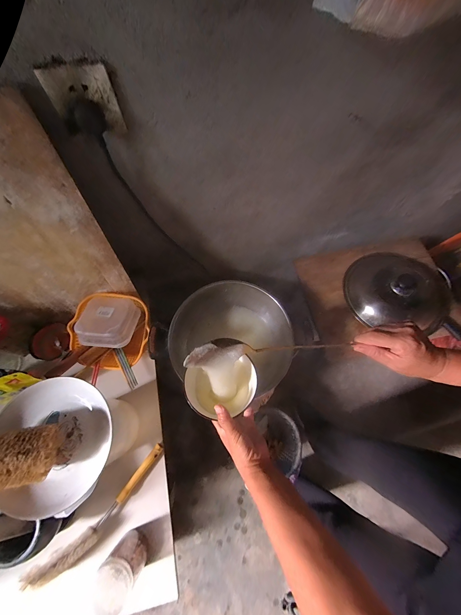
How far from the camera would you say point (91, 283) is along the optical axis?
598 millimetres

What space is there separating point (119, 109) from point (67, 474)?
1.895 feet

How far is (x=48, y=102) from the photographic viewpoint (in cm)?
32.6

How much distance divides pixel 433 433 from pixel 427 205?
106.9 cm

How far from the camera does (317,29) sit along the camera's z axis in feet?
1.05

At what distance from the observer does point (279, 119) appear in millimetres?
451

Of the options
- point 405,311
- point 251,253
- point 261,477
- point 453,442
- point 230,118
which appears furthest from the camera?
point 453,442

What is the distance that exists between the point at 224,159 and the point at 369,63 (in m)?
0.26

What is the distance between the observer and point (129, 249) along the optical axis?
0.66 meters

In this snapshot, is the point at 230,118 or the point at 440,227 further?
the point at 440,227

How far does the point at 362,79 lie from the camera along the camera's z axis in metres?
0.38

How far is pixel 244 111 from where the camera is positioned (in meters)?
0.42

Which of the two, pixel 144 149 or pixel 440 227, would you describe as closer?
pixel 144 149

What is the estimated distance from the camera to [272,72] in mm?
377

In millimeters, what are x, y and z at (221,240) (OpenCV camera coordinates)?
(-28, -206, 736)

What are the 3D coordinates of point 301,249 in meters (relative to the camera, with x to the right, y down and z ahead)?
(0.266, -0.216, 0.887)

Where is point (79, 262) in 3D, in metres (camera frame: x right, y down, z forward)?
(-0.343, -0.102, 0.538)

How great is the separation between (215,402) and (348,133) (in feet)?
2.02

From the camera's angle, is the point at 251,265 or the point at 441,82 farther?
the point at 251,265

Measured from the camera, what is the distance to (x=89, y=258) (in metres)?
0.54

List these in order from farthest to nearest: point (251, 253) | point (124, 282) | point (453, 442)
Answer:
point (453, 442)
point (251, 253)
point (124, 282)

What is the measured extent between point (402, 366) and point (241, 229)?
0.52m

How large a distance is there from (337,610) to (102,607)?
431 millimetres
